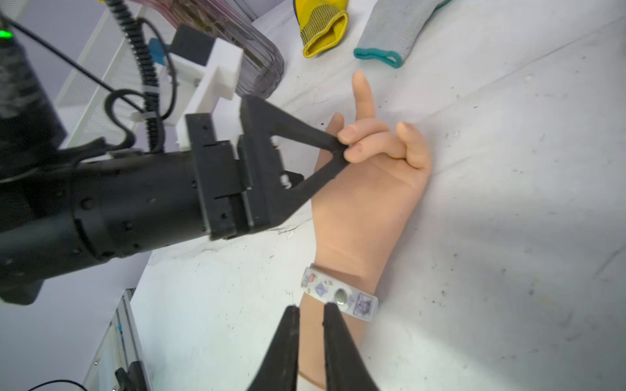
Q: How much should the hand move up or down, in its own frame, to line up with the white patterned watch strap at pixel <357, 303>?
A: Go 3.5 centimeters down.
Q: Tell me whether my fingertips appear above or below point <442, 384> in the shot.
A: The fingertips appear above point <442, 384> in the shot.
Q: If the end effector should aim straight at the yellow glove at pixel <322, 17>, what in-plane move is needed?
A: Roughly 1.6 centimeters right and 15.3 centimeters up.
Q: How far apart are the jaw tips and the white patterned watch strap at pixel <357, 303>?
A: That's about 5.7 centimeters.
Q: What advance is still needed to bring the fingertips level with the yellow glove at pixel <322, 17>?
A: It's 30.7 centimeters.
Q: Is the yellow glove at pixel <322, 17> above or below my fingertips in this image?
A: The yellow glove at pixel <322, 17> appears above the fingertips in the image.
